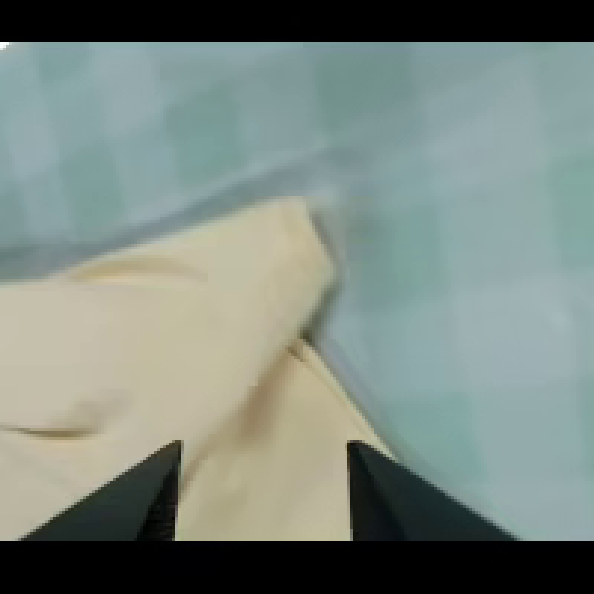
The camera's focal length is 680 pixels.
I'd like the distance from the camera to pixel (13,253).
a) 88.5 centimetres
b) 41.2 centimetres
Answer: b)
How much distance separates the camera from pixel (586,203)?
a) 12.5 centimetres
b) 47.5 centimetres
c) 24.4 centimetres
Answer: c)
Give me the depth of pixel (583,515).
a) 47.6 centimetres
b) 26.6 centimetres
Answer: b)
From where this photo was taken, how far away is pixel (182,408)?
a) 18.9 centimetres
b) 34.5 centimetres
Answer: b)
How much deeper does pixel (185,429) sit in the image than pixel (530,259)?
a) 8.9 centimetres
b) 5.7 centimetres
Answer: a)
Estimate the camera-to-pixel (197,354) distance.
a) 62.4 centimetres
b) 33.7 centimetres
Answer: b)
